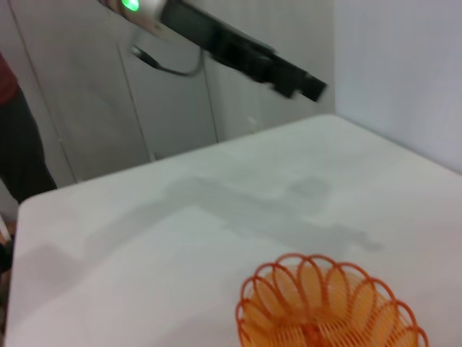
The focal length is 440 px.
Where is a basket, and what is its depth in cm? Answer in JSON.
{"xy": [302, 300], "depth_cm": 41.6}
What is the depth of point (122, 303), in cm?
48.2
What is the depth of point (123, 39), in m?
1.87
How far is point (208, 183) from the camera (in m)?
0.70
